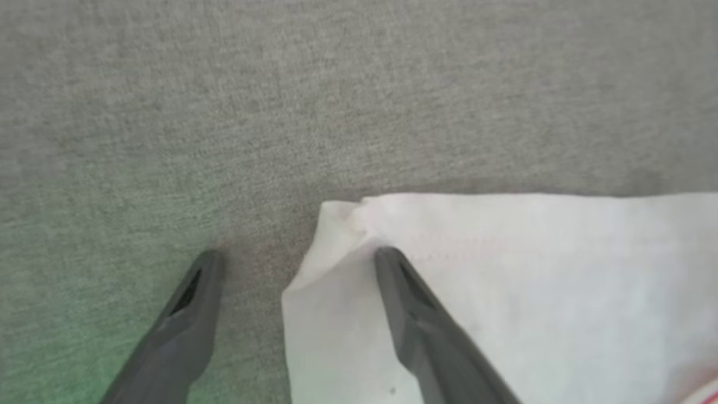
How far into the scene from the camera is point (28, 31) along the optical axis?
0.10 meters

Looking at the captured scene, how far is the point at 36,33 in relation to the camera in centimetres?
9.7

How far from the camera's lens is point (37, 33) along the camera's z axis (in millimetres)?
97

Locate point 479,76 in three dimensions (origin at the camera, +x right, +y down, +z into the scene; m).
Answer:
(0.041, -0.044, 0.141)

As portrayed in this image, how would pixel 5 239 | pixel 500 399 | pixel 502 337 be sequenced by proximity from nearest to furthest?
pixel 500 399, pixel 5 239, pixel 502 337

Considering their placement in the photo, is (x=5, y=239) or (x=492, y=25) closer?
(x=5, y=239)

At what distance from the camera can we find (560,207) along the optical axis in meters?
0.14

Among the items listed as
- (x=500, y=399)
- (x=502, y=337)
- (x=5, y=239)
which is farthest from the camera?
(x=502, y=337)

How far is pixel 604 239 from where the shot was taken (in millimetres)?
139

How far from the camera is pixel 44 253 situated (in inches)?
3.66

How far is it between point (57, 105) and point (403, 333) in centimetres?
11.0

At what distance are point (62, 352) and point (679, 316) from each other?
0.20 metres

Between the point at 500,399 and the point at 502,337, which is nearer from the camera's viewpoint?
the point at 500,399

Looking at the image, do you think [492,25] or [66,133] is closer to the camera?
[66,133]

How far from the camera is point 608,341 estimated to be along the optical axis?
0.446 feet

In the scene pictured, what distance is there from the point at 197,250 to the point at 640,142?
0.550ft

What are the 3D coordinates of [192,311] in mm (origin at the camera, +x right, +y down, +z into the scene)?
(-35, 23, 78)

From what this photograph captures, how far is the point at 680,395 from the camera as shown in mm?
143

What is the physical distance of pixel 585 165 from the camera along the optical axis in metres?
0.15

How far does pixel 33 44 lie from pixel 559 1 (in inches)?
7.21

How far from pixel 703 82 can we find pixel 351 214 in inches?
6.65

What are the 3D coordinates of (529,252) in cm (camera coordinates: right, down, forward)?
(5.3, 1.6, 13.0)

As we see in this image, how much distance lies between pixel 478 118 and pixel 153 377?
0.403 ft
